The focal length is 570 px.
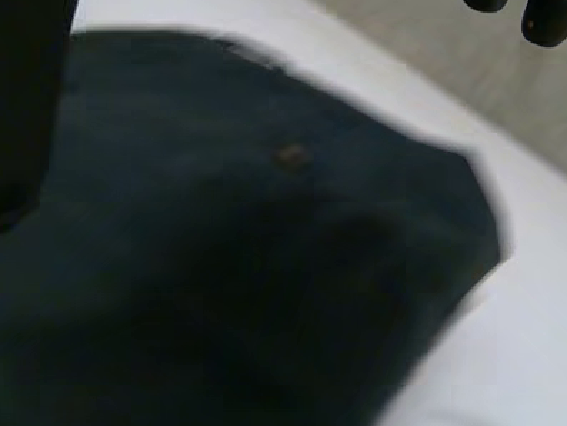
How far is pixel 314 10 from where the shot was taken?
0.820m

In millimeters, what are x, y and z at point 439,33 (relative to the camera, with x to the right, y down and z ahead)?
(212, -244, 743)

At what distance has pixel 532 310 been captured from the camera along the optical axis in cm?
40.9

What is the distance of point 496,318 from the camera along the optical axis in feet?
1.246

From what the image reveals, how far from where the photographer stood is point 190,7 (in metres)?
0.622

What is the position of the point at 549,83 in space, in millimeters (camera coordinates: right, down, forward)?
(329, -160, 671)

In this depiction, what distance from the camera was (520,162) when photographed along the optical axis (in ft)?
2.305

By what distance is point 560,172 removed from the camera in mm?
683

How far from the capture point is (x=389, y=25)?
30.91 inches

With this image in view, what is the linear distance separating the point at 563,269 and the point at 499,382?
0.712ft

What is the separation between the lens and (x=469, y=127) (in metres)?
0.725

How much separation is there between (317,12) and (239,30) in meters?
0.233

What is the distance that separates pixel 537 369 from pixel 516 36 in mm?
480

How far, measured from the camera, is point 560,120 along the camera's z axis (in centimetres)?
67.1

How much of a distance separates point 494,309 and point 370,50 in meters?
0.516

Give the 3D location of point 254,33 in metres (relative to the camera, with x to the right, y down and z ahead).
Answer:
(-0.033, -0.211, 0.653)

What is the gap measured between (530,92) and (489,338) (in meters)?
0.441
